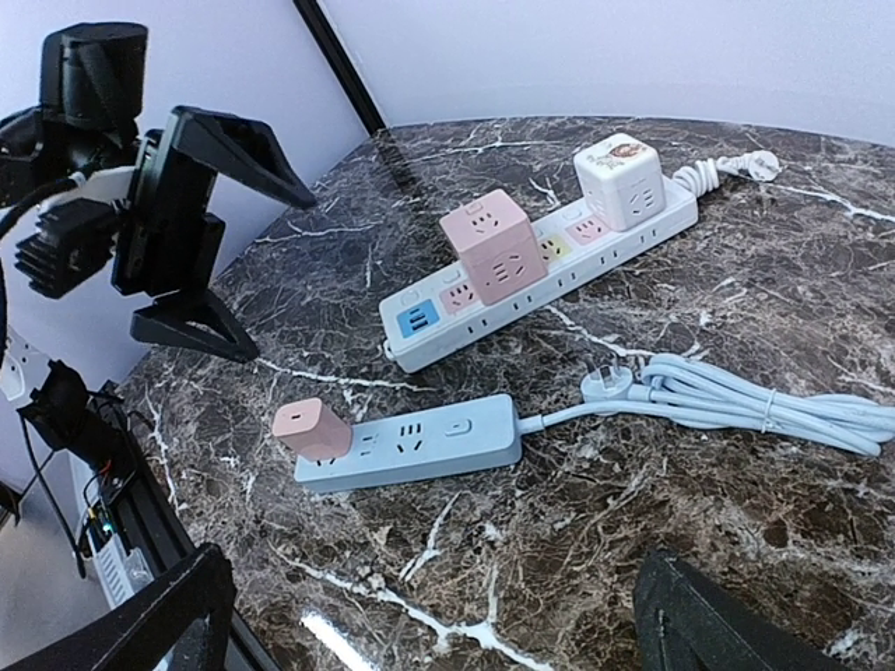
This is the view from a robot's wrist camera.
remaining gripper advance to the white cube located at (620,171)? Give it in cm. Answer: 29.4 centimeters
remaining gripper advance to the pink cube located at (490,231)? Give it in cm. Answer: 28.4 centimeters
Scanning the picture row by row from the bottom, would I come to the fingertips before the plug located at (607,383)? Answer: yes
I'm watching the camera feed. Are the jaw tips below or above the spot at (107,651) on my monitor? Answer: above
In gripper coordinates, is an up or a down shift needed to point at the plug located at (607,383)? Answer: down
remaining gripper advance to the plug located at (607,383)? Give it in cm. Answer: 19.2 centimeters
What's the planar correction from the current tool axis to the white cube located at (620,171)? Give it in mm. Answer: right: 141 millimeters, up: 58 millimeters
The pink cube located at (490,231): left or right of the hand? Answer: right
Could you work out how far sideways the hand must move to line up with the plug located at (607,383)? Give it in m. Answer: right: 0.111 meters
